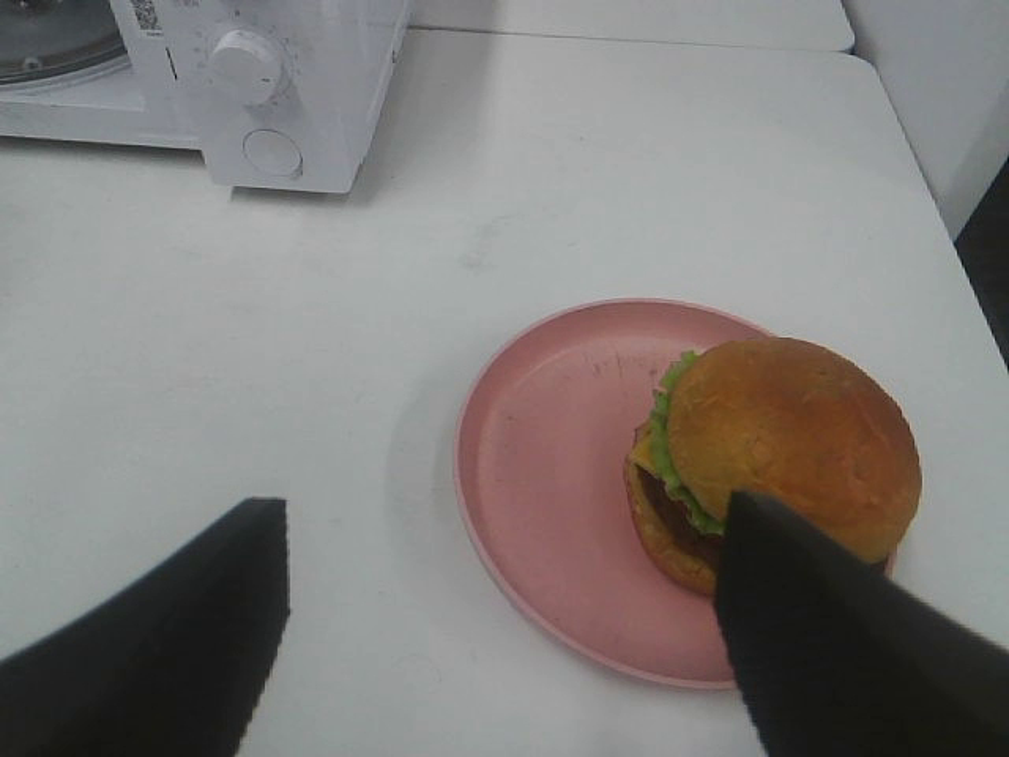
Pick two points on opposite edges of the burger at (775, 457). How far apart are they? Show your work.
Real span ~ 12.2 cm
Opposite edges: (625, 484), (909, 434)
Span in pixels = sqrt((909 - 625)**2 + (484 - 434)**2) = 288 px
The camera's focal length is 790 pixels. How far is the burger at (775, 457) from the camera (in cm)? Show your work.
Distance = focal length * real span / span in pixels = 790 * 12.2 / 288 = 33.5 cm
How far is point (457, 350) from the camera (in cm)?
45.7
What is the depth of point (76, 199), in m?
0.532
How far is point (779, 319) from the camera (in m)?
0.482
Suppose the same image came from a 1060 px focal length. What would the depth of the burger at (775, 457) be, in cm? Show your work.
Distance = focal length * real span / span in pixels = 1060 * 12.2 / 288 = 44.9 cm
